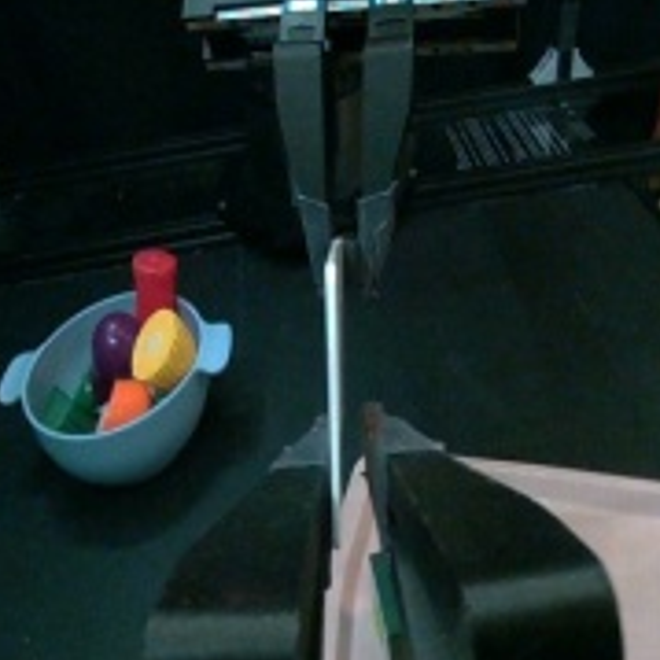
measured depth of point 654,311 = 0.456 m
lens-to-point 610,189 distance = 0.581 m
closer one (point 643,573, point 518,429) = point 643,573
farther from lens, point 164,90 or point 577,337 = point 164,90
point 212,344 observed depth = 0.402 m
point 643,573 → point 577,337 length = 0.166 m
point 518,429 / point 610,189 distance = 0.288 m
